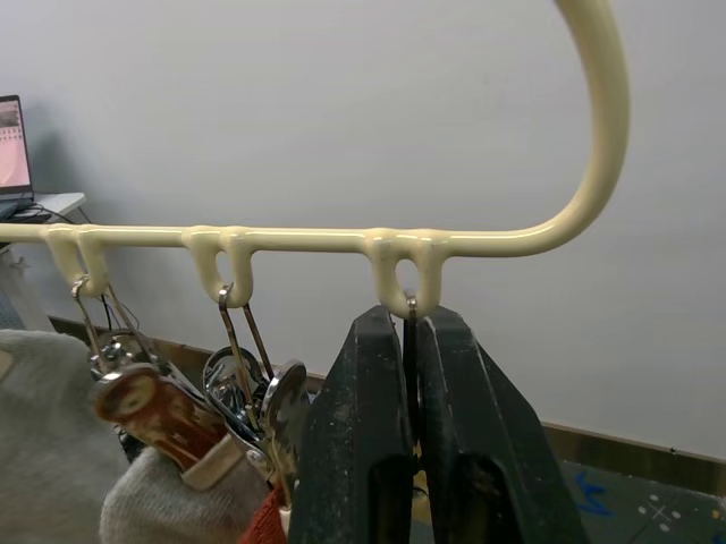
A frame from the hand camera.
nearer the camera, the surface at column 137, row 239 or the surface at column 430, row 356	The surface at column 430, row 356
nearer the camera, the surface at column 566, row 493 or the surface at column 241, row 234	The surface at column 566, row 493
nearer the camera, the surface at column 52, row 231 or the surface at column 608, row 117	The surface at column 608, row 117
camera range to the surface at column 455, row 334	3.1 inches
